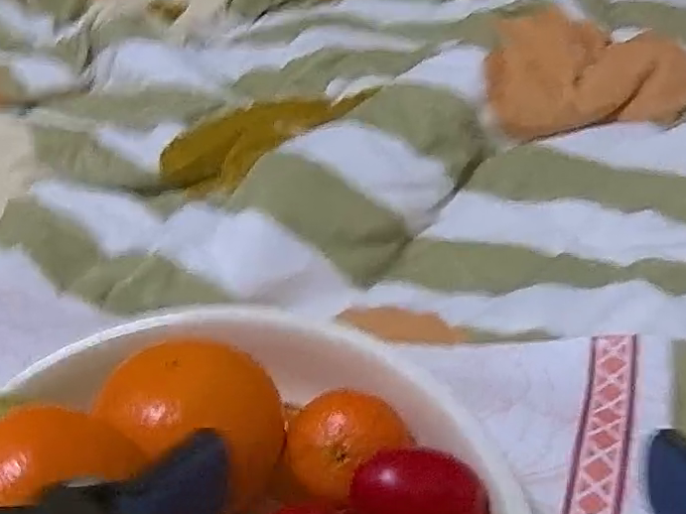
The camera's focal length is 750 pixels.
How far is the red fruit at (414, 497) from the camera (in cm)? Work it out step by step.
Real span: about 3.5 cm
Edge pixels: (350, 487), (486, 509)
Span in pixels = sqrt((486 - 350)^2 + (509 - 487)^2) = 138 px
Depth = focal length * real span / span in pixels = 750 * 3.5 / 138 = 19.0 cm
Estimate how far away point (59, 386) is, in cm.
22.7
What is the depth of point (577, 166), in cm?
65.1
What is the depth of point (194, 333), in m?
0.237
